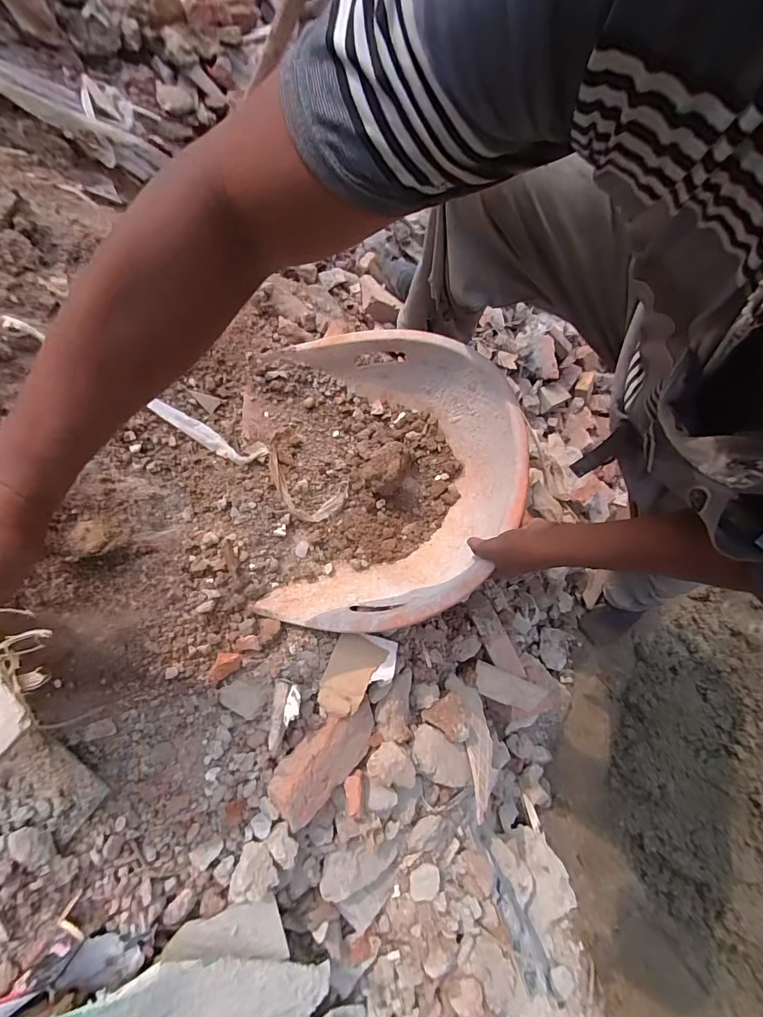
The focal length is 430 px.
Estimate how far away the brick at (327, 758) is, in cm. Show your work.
Edges: (370, 703), (278, 812)
True size: about 17.7 cm
Size in the image = sqrt((370 - 278)^2 + (812 - 703)^2) = 143 px
Distance = focal length * true size / size in the image = 430 * 17.7 / 143 = 53.2 cm
